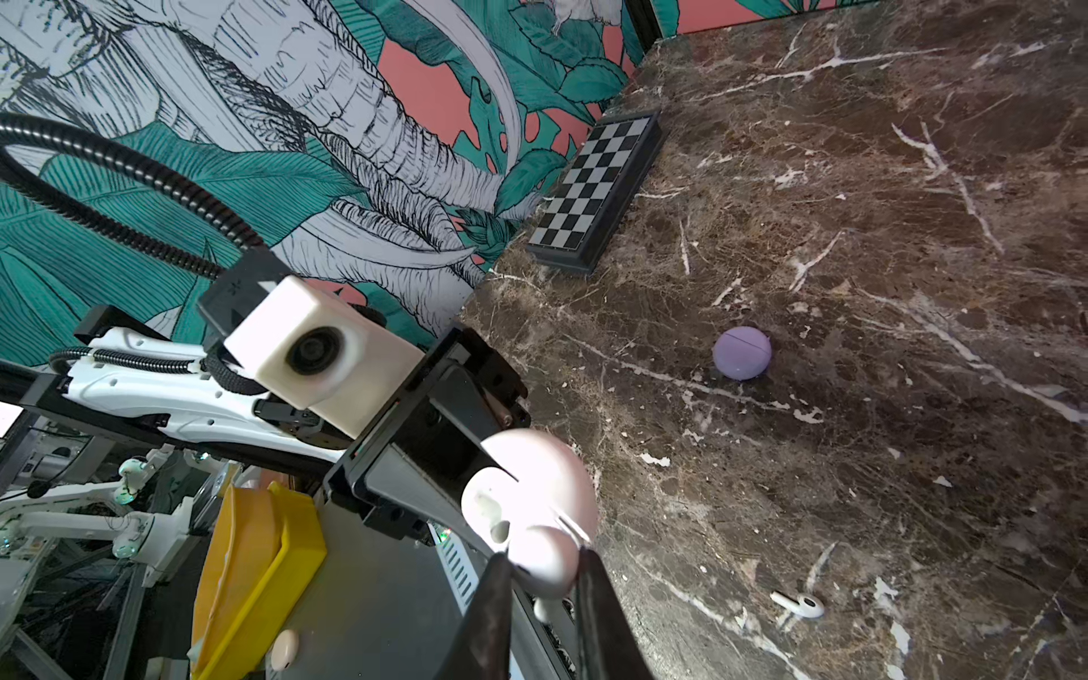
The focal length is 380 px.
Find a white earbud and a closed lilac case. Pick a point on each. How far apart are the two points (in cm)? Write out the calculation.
White earbud: pixel (545, 559), depth ≈ 8.5 cm
Closed lilac case: pixel (740, 352), depth ≈ 36.0 cm
Difference in the image plane ≈ 19.4 cm
Depth difference = 36.0 − 8.5 = 27.5 cm
Straight-line distance = √(difference in the image plane² + depth difference²) = √(19.4² + 27.5²) = 33.7 cm
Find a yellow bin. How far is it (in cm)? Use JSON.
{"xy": [259, 565], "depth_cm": 57.2}
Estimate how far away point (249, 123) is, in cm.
50.3
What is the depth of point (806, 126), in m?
0.444
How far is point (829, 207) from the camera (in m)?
0.388
